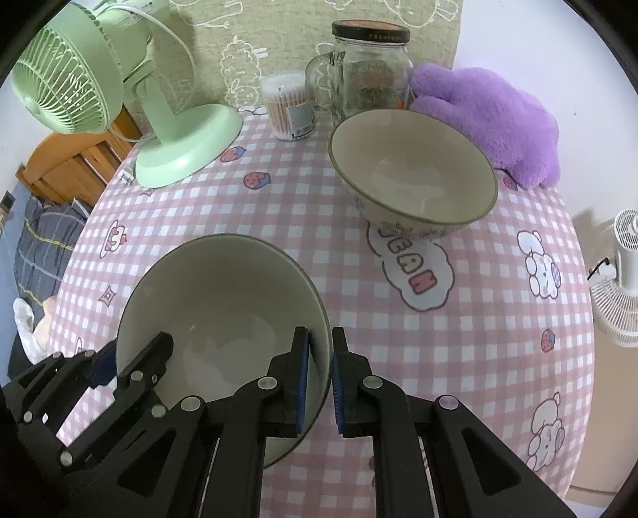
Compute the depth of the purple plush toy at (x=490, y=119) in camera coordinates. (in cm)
That's 17.5 cm.
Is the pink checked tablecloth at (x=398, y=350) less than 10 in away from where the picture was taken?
yes
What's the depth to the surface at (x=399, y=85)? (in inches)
6.8 in, roughly.
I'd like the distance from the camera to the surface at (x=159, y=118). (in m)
0.222 m, roughly.
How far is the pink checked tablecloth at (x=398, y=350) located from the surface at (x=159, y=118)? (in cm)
Around 37.1 cm, point to point.
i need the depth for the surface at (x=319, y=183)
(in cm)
About 22.7 cm from the camera.
